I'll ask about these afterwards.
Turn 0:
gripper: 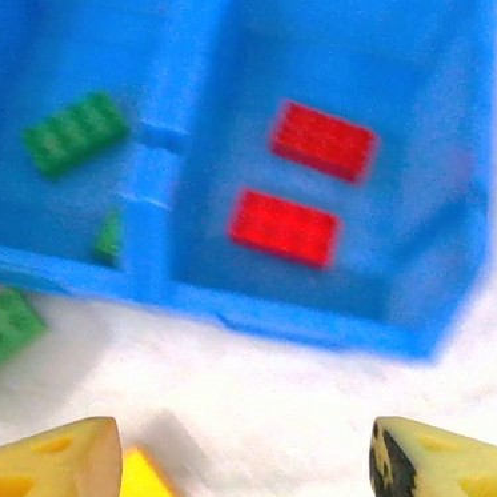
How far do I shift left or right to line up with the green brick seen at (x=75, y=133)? 11 centimetres left, more or less.
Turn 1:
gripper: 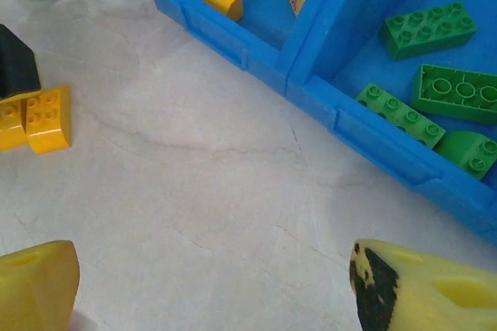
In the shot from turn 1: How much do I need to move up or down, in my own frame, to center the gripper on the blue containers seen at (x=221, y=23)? Jog 2 centimetres up.
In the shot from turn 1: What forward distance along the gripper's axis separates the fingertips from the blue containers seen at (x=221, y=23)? I'd say 22 centimetres.
